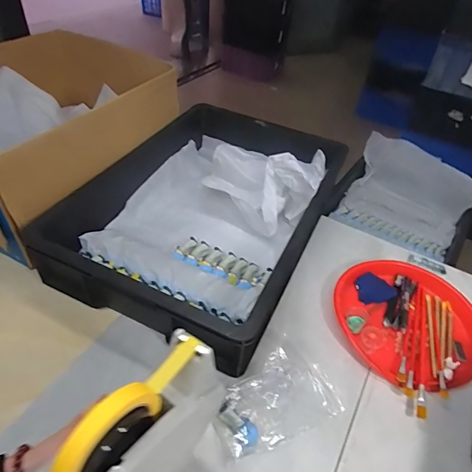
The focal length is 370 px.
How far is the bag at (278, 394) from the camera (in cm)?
53.6
